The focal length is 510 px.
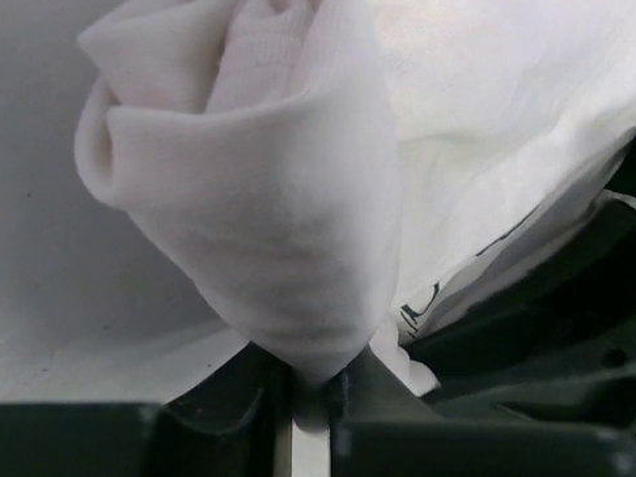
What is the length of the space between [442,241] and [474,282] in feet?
0.159

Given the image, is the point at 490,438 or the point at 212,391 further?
the point at 212,391

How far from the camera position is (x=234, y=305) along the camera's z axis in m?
0.098

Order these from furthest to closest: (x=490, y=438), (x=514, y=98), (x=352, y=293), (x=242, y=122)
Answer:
(x=514, y=98) → (x=352, y=293) → (x=242, y=122) → (x=490, y=438)

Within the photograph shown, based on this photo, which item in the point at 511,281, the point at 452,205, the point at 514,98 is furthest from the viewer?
the point at 511,281

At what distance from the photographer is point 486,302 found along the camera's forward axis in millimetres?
206

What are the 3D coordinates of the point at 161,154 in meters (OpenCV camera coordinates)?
(-0.023, -0.012, 0.078)

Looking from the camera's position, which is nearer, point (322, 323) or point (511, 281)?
point (322, 323)

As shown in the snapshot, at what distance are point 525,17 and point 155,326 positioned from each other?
0.117m

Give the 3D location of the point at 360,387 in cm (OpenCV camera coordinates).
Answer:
(0.7, 2.5, 8.6)

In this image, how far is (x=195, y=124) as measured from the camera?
7.6 centimetres

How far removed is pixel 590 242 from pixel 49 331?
0.626ft

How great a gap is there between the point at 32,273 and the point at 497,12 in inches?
4.51

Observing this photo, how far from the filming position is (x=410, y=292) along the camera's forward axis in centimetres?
17.5

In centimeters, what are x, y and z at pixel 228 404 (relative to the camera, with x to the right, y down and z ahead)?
(-1.4, 2.5, 7.8)

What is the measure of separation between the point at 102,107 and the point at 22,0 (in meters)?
0.017

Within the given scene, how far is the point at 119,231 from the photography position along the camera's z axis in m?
0.106

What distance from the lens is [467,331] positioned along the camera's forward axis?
196 mm

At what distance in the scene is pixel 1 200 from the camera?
0.089 metres

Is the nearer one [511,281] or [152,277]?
[152,277]

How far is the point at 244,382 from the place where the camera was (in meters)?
0.089

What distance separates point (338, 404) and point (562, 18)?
112 millimetres

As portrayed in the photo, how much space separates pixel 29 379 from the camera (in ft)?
0.375
